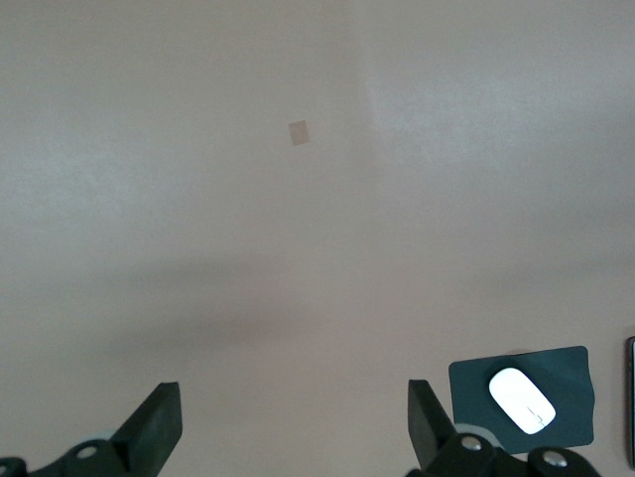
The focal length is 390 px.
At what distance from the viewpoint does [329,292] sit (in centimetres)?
55.2

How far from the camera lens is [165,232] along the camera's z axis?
54.2 centimetres

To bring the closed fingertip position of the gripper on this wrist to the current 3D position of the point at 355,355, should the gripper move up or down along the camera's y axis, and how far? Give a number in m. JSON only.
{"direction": "down", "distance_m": 0.103}

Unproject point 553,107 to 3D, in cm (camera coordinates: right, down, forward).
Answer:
(31.4, -18.2, 51.4)

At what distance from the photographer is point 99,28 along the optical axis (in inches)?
19.80

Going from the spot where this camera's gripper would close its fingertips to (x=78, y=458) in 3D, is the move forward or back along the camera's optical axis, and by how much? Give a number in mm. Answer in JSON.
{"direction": "back", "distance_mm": 64}

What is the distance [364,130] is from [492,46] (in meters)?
0.200

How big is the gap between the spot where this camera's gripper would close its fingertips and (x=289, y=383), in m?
0.435

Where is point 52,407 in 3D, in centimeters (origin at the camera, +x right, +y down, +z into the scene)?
(-40.9, 25.1, 58.1)

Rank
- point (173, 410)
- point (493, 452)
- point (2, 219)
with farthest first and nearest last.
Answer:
point (2, 219) > point (173, 410) > point (493, 452)

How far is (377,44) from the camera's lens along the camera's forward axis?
1.652ft

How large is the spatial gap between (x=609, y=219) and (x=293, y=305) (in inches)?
18.20

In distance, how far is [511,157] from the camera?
1.718 ft

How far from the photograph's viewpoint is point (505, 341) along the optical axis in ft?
1.838

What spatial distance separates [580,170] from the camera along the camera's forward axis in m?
0.525

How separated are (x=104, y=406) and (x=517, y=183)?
2.258 feet

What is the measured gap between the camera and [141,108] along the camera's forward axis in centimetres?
51.8

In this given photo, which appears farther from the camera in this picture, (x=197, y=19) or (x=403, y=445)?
(x=403, y=445)

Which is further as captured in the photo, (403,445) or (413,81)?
(403,445)

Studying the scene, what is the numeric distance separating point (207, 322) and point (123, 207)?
20.2 centimetres

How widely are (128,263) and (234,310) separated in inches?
6.52

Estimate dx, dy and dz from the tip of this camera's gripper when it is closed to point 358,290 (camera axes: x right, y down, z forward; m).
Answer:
(0.065, 0.006, 0.387)

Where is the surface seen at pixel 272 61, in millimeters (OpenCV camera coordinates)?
(-64, -241, 507)

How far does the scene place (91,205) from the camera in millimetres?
537

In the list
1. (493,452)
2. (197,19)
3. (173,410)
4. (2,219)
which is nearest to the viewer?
(493,452)

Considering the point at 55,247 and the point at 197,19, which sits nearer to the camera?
the point at 197,19

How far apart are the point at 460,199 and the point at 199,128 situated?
1.217 feet
